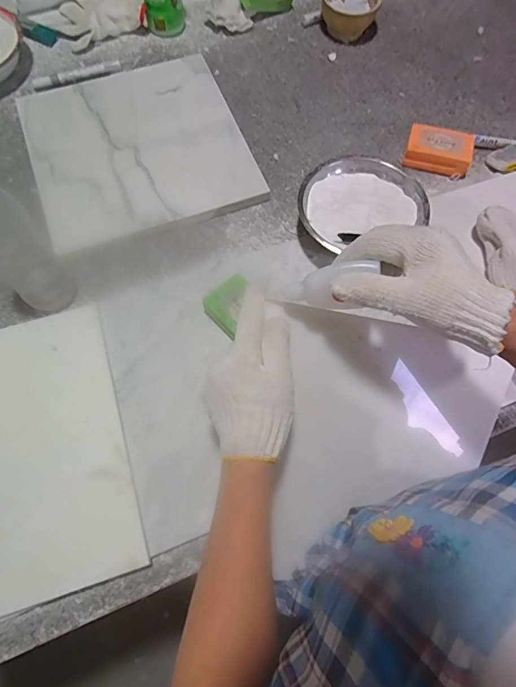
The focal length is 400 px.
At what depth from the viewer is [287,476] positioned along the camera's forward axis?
0.405m

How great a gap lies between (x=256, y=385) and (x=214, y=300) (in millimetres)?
182

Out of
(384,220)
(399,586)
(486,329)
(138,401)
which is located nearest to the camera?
(399,586)

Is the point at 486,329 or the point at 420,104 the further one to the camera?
the point at 420,104

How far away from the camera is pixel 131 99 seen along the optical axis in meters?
0.629

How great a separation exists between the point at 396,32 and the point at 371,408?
27.61 inches

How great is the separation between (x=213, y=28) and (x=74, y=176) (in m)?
0.388

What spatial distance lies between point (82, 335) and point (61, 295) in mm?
59

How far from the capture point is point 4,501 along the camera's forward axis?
1.367 ft

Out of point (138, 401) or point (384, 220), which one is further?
point (384, 220)

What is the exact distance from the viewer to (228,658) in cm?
25.9

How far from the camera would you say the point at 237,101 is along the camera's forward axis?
25.80 inches

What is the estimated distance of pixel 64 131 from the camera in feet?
1.948

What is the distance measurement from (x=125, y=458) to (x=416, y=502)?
305 mm

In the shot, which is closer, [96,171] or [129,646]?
[96,171]

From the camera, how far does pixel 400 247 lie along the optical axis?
0.302m

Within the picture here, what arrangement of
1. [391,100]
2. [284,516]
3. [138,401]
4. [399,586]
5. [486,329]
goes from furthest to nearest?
1. [391,100]
2. [138,401]
3. [284,516]
4. [486,329]
5. [399,586]

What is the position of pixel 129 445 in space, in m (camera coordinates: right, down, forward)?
(-0.142, 0.113, 0.447)

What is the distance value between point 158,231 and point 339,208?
24.7 centimetres

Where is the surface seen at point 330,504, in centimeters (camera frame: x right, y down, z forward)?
(7.8, 17.2, 43.3)

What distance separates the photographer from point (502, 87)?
672 millimetres

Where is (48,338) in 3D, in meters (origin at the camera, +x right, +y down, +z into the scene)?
(-0.252, -0.006, 0.487)

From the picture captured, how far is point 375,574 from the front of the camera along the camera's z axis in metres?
0.206
